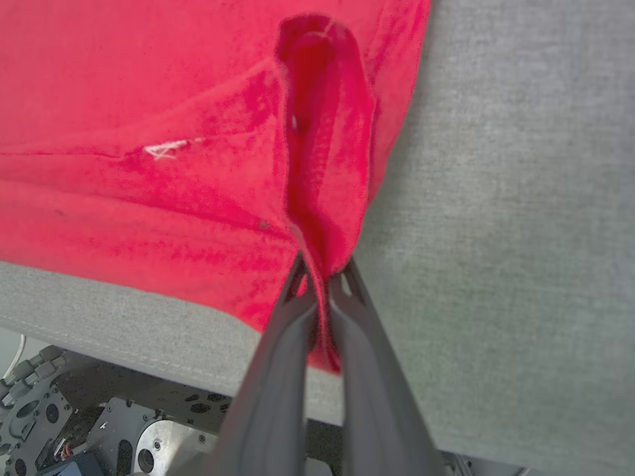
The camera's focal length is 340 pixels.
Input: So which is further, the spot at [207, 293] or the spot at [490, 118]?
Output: the spot at [207, 293]
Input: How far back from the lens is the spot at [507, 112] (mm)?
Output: 107 mm
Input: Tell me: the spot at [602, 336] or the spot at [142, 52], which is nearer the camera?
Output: the spot at [602, 336]
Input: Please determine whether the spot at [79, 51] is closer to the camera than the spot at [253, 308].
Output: nope
